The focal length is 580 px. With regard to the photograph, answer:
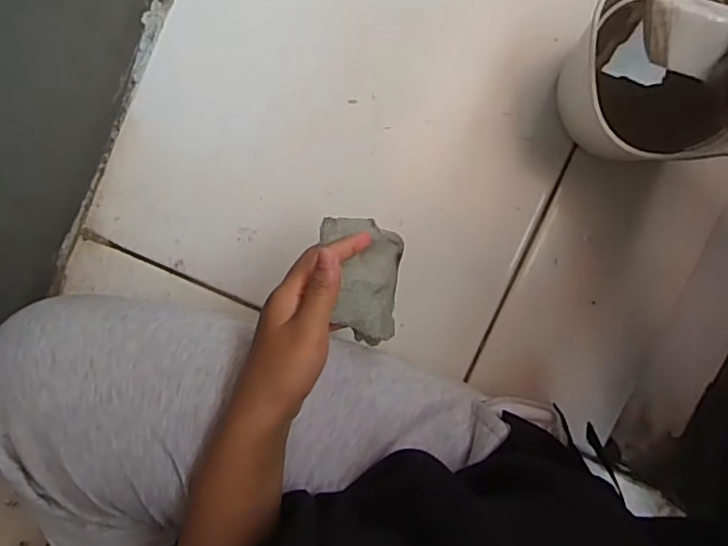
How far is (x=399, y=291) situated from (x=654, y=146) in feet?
0.895

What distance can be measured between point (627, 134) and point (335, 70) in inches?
11.10

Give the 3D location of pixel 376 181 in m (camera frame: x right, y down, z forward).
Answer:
(0.012, -0.086, 0.546)

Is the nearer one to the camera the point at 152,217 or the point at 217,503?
the point at 217,503

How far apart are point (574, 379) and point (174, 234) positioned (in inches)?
16.20

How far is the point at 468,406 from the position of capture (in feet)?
1.487

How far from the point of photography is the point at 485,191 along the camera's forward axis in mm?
544

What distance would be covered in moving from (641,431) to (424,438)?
0.276m

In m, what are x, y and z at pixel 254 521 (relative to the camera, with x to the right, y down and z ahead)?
(-0.068, 0.154, 0.356)

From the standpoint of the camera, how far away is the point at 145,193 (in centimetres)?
55.7

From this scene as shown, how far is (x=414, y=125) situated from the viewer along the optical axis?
539 mm

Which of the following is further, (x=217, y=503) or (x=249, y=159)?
(x=249, y=159)

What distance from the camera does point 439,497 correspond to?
0.486m

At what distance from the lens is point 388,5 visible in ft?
1.757

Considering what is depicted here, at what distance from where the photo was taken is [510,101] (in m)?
0.537

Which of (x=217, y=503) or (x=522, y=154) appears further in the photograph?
(x=522, y=154)

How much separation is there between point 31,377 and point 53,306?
0.160 ft

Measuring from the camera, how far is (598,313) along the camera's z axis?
55.1 centimetres

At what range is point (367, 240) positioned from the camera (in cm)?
40.9

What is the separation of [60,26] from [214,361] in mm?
282

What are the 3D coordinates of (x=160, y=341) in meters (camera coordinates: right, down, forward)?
(-0.136, 0.046, 0.384)
